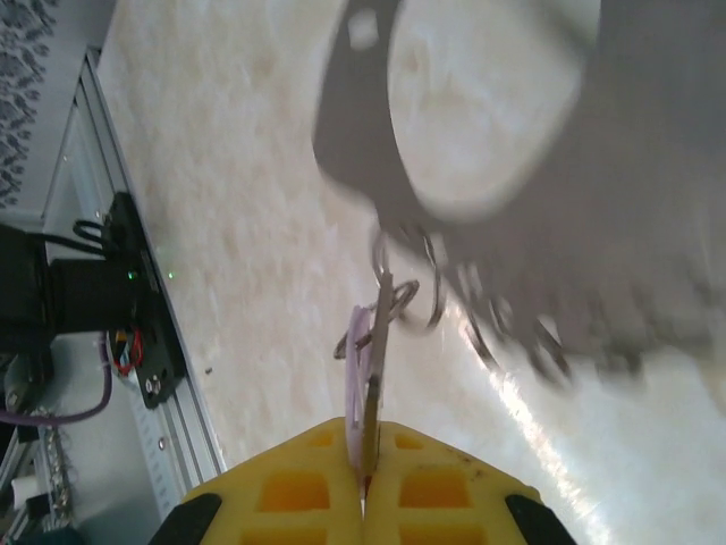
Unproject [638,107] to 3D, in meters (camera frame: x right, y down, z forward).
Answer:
(0.084, -0.052, 0.135)

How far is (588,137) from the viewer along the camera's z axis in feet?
0.47

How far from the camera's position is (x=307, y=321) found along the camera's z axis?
0.794 feet

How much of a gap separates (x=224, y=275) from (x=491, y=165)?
0.655 ft

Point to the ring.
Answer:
(405, 298)

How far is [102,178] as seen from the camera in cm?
46.8

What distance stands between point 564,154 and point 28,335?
35.3 cm

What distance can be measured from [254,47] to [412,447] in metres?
0.27

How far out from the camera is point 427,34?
188mm

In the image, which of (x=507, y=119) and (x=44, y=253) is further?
(x=44, y=253)

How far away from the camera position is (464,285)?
0.578ft

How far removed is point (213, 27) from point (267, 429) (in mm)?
274

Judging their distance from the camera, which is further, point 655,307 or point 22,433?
point 22,433

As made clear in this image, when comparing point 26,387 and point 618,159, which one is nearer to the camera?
point 618,159

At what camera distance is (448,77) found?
0.18 meters

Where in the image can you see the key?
(380, 342)

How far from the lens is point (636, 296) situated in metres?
0.14

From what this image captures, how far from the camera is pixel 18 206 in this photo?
2.034ft

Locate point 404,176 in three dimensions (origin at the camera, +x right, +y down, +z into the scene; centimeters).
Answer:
(1.8, -4.4, 19.6)
